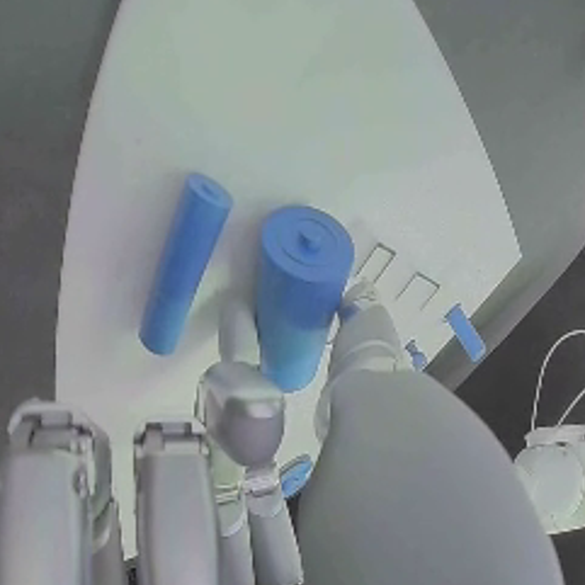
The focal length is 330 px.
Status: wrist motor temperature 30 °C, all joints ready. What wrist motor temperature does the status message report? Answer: The wrist motor temperature is reported as 30 °C.
Quick check: how far is the slimmer blue peg at x=183, y=260 from the surface at x=370, y=100? (Unit: m) A rough figure will do. Format: JSON Answer: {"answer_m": 0.08}
How far does the camera sit from the surface at x=326, y=57? (Unit: m) A rough figure will do. Format: JSON Answer: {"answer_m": 0.10}
What distance is the surface at x=554, y=309 from the camera at? (Unit: m) A rough figure will do. Format: JSON Answer: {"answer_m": 0.60}
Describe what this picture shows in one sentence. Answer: A robotic hand is reaching around a thick cylinder on a pale board, with a thinner cylinder standing to the left and a white container with a handle off to the right.
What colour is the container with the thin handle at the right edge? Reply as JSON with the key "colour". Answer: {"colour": "white"}
Checking: how far is the slimmer blue peg at x=183, y=260 from my camera right now? (Unit: m) A rough figure will do. Format: JSON Answer: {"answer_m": 0.10}
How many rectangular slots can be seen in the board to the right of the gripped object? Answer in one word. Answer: Two
